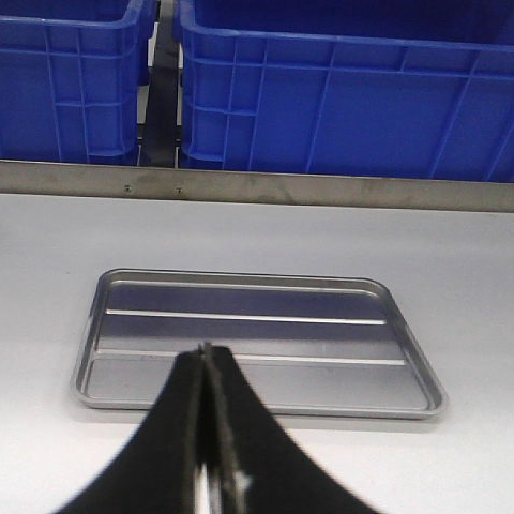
> distance gripper fingertips→the tray near (324, 347)?
[1] 11.1 inches
[2] 7.6 inches
1
